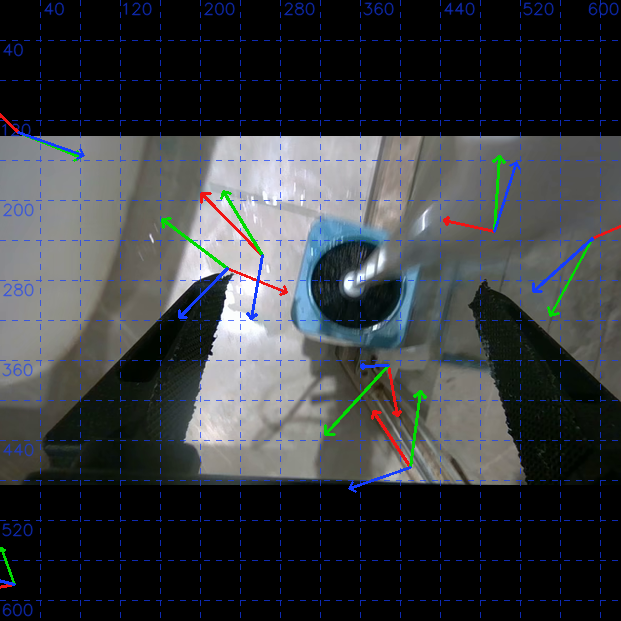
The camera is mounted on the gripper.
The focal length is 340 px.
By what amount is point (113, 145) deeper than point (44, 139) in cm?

9.3 centimeters

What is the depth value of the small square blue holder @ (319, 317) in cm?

28.8 centimeters

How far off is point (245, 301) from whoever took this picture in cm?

45.5 centimeters

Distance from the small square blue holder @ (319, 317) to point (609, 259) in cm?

45.4 centimeters

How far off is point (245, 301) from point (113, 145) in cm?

23.2 centimeters

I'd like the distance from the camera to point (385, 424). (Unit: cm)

44.2 centimeters

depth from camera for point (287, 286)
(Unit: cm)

45.8 centimeters

